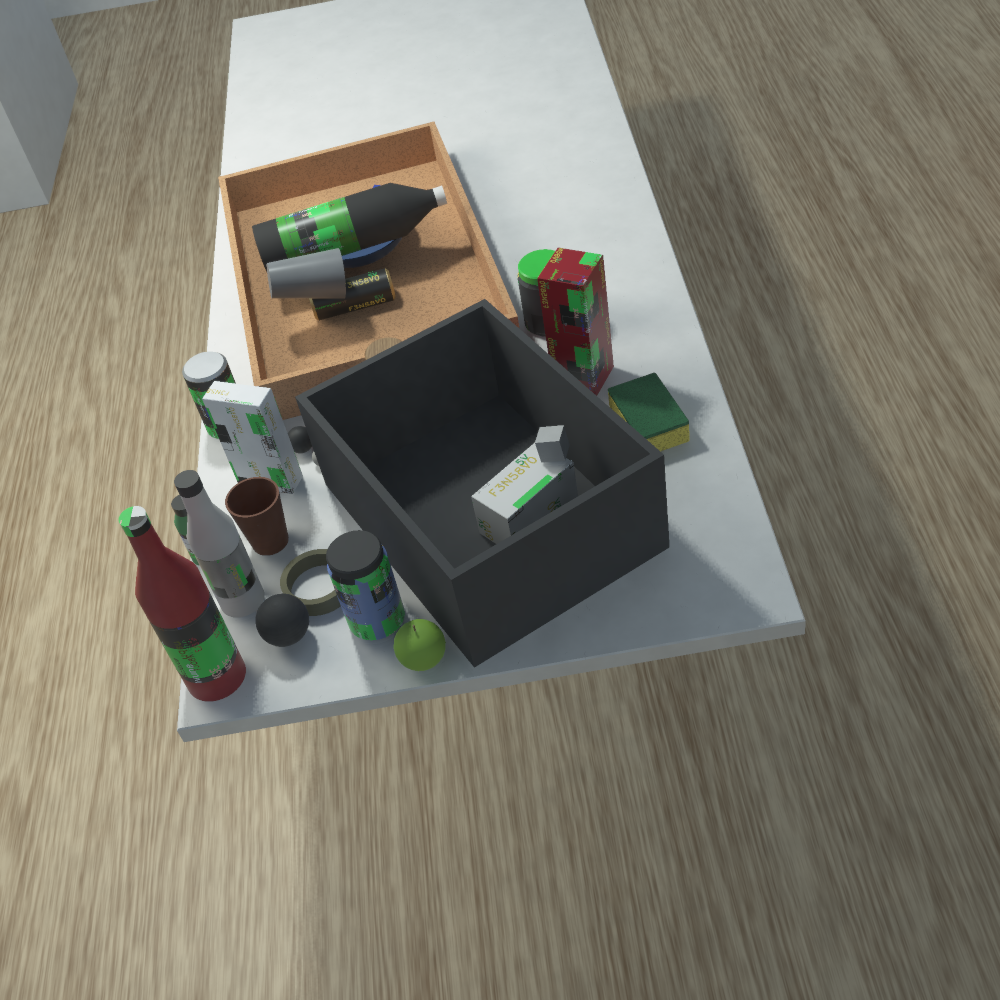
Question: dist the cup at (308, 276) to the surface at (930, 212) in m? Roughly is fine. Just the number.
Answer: 1.9

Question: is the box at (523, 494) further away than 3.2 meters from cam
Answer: No.

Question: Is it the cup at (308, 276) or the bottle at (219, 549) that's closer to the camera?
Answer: bottle

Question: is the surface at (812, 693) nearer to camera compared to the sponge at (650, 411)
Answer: No.

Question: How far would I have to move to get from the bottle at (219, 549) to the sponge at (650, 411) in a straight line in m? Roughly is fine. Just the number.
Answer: 0.6

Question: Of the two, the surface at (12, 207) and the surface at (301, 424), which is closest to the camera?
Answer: surface at (301, 424)

